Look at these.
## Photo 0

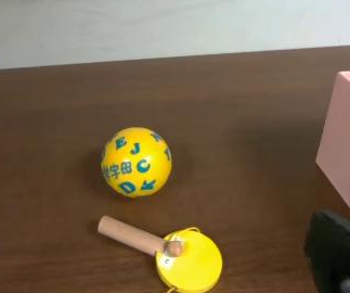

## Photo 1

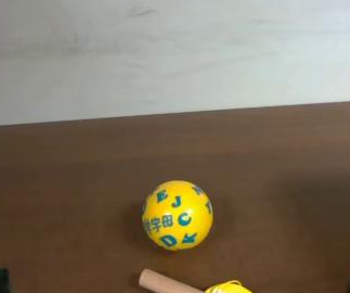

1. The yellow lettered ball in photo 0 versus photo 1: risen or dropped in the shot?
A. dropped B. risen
B.
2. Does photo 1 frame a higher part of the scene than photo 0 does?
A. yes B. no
A.
